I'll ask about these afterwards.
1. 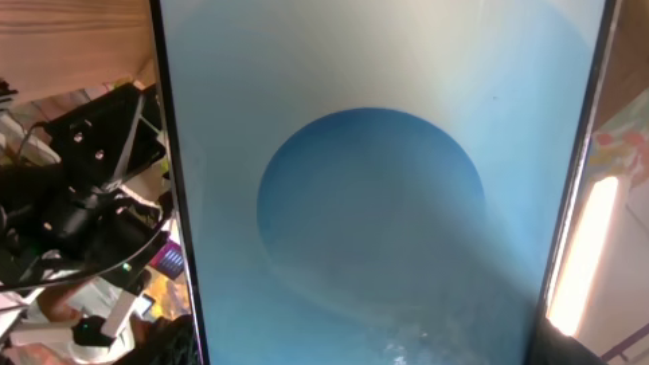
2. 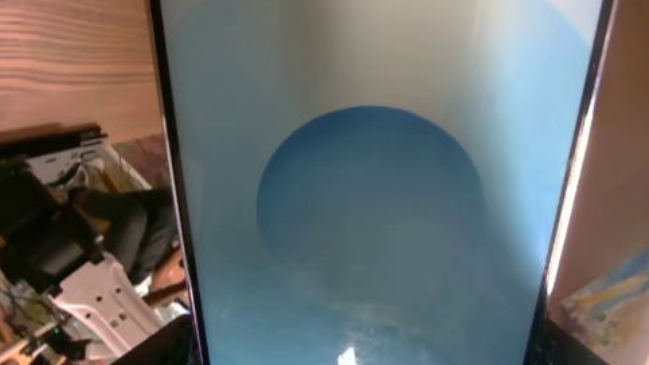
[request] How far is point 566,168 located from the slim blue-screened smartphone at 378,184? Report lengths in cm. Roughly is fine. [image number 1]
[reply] Close to 3 centimetres.
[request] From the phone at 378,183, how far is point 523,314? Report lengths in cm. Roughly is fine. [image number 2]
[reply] Around 4 centimetres.
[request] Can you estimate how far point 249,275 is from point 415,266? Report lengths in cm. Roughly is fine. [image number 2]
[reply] Approximately 3 centimetres.
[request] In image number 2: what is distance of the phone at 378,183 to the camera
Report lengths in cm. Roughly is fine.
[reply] About 7 centimetres.
